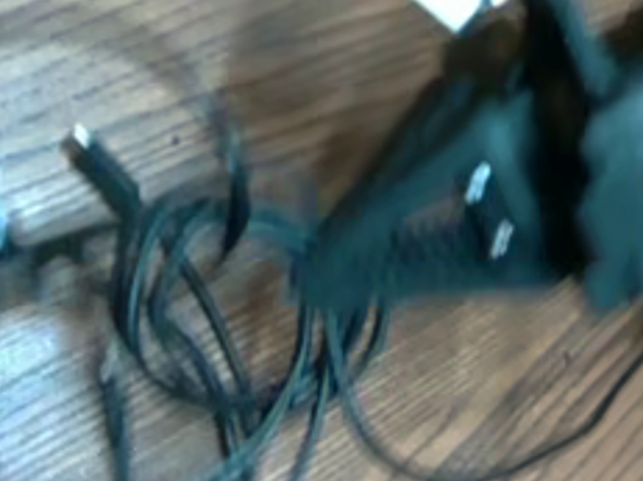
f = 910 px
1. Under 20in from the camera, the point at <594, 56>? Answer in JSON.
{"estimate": true}
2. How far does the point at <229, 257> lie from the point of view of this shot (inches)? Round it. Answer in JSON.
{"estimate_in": 13}
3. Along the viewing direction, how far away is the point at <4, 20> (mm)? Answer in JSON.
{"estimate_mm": 319}
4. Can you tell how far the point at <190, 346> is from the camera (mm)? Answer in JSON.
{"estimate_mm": 328}
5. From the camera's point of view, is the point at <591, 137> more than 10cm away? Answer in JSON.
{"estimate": true}
